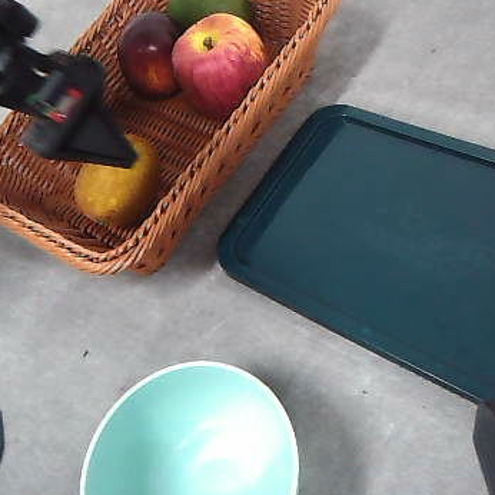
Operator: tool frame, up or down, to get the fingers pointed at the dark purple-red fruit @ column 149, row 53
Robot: Shift up.
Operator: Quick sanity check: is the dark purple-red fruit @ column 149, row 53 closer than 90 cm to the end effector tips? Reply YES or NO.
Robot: YES
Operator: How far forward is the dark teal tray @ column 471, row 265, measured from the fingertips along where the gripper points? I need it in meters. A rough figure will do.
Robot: 0.27 m forward.
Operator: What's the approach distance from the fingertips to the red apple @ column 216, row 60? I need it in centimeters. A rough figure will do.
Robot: Something like 38 cm.
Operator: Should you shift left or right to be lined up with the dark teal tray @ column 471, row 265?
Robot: Right.
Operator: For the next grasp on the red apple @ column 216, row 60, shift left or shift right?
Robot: Easy: left.
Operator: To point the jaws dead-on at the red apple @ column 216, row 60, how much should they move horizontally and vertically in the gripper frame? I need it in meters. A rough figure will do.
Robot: Move the gripper 0.02 m left and 0.04 m up.
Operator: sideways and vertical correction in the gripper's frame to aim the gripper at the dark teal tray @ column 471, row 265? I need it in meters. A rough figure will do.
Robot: It's 0.14 m right and 0.07 m down.
